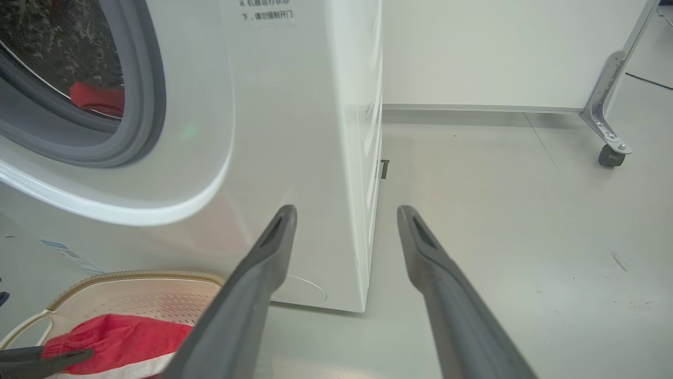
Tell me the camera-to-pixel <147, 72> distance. 0.179 m, roughly.
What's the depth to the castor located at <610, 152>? Around 0.585 m.
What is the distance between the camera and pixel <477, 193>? It's roughly 0.581 m from the lens.
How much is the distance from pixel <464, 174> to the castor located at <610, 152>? My estimate is 0.343 m.
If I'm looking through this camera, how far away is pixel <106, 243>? I'd estimate 0.362 m.
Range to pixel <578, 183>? Depth: 0.576 m.
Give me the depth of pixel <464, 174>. I'd say 0.628 m.
